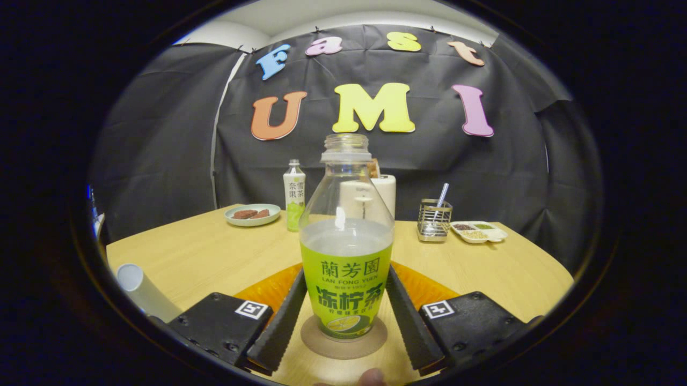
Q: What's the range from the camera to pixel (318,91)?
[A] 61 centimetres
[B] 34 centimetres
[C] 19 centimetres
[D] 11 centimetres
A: A
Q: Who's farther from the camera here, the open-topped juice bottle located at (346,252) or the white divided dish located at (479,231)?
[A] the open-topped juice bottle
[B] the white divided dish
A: B
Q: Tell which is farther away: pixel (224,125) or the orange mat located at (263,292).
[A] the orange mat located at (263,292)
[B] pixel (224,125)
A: B
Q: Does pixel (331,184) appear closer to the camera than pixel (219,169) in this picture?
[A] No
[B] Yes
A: B
